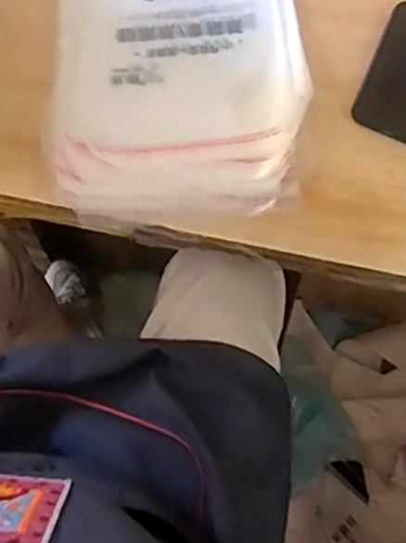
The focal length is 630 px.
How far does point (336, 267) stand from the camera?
579 mm

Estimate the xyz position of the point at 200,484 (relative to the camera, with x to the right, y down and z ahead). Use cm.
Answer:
(-0.4, 17.6, 56.1)

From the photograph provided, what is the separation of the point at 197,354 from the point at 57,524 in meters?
0.285

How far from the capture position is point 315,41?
0.615 meters

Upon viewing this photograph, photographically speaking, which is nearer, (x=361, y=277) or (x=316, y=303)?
(x=361, y=277)

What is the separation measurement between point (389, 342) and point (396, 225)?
73.2cm

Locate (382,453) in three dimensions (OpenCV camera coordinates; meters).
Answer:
(0.317, 0.319, 1.218)

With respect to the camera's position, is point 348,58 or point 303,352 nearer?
point 348,58

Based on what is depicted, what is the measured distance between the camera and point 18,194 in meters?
0.551

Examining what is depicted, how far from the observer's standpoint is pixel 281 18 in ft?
2.005

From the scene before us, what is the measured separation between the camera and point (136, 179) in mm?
559

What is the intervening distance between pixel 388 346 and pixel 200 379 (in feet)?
2.504

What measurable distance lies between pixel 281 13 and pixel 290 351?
0.781 metres

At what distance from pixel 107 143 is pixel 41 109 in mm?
73

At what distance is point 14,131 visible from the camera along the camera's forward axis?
0.557 m

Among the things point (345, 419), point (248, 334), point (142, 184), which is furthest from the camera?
point (345, 419)

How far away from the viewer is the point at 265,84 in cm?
59.4

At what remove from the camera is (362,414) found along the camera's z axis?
49.26 inches

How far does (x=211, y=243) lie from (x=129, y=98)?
158 mm

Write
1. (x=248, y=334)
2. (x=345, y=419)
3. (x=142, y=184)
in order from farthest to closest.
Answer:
1. (x=345, y=419)
2. (x=248, y=334)
3. (x=142, y=184)

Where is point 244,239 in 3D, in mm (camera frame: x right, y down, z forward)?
(36, -29, 567)

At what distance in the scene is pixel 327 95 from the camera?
1.969 ft

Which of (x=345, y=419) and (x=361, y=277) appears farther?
(x=345, y=419)
